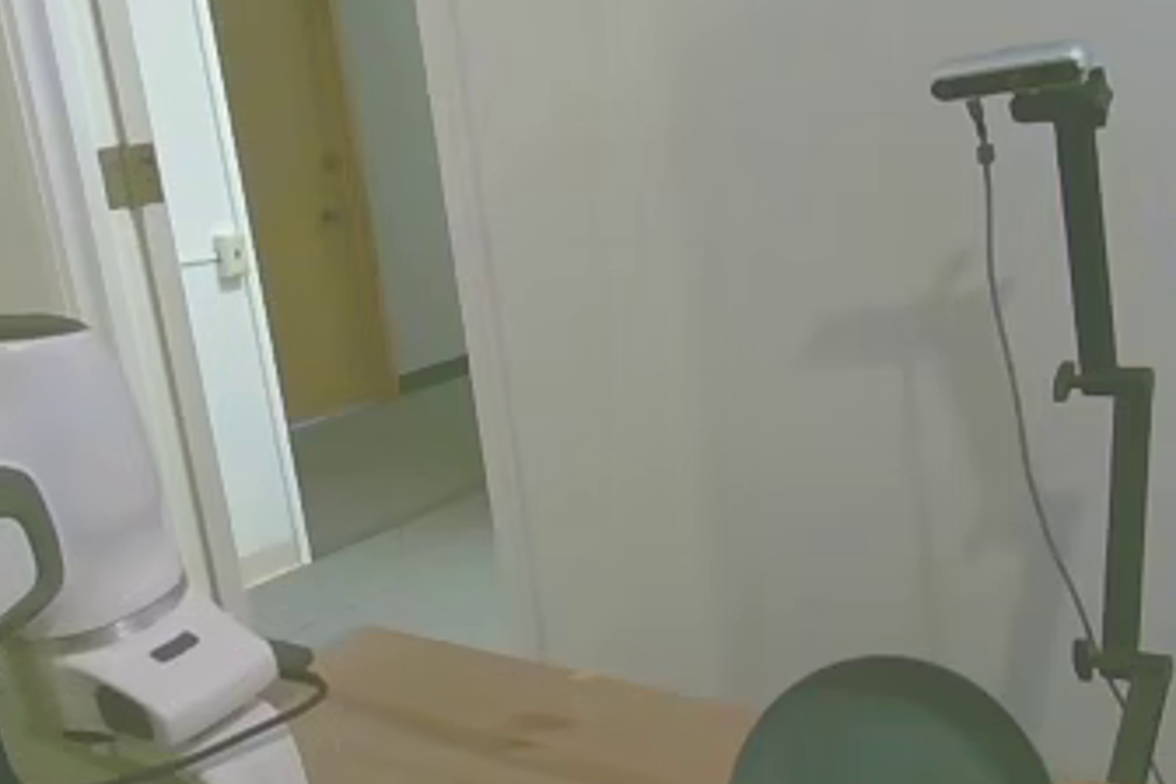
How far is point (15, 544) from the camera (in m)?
0.54
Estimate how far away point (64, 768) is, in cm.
67.3
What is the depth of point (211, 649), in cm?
60.4
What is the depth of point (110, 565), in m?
0.59
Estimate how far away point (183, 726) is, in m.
0.57
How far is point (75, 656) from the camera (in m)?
0.59
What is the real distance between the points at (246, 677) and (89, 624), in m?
0.07
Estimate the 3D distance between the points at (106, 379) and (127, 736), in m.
0.15
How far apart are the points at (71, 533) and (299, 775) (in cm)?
14.4
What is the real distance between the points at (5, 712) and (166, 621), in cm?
14.2
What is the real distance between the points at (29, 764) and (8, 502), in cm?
21.8
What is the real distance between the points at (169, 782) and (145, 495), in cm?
13.1
